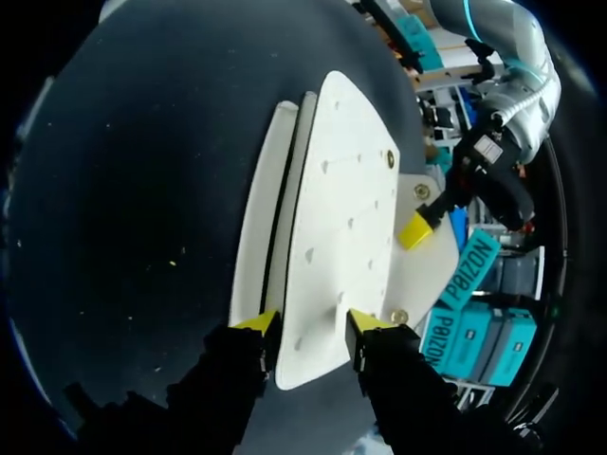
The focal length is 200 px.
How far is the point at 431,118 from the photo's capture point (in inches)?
62.10

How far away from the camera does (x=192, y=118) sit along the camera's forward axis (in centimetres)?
9.5

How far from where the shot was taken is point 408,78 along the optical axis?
47.1 cm

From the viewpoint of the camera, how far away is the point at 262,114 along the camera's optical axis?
13.2cm

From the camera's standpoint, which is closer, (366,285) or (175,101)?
(175,101)

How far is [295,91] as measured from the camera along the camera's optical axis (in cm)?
15.2

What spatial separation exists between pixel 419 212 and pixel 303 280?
147 millimetres

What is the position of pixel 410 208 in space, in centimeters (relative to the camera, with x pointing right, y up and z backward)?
(10.6, 3.1, -20.3)

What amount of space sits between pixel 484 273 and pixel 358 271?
0.836 m

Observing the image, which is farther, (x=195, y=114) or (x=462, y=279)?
(x=462, y=279)

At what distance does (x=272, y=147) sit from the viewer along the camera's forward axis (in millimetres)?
134

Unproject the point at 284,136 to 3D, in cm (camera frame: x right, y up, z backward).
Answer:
(-2.2, 7.4, -13.7)

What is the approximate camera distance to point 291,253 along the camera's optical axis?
9.4 cm

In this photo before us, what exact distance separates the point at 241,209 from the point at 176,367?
0.398 feet

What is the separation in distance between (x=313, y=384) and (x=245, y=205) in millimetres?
208

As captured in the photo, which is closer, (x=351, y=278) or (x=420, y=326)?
(x=351, y=278)

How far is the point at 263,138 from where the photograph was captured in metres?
0.136
